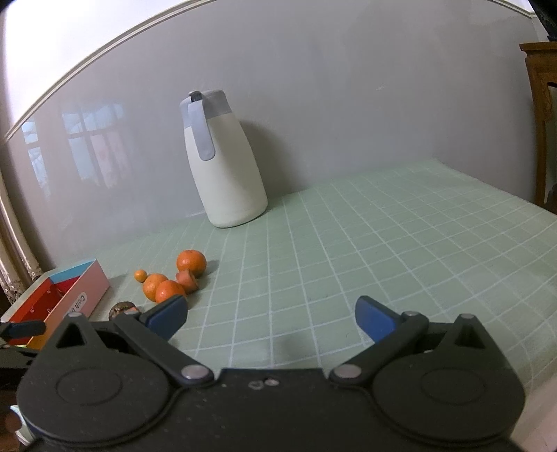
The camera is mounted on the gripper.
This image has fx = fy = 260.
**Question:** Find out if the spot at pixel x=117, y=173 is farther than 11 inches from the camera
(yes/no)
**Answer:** yes

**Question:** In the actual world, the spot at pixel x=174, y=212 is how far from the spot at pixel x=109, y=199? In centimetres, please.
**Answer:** 20.9 centimetres

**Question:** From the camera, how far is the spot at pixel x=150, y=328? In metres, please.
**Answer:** 0.092 metres

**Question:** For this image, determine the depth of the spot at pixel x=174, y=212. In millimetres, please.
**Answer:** 625 millimetres

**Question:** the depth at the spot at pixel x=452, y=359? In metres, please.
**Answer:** 0.053 metres

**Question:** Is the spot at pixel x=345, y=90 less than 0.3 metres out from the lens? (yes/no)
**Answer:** no

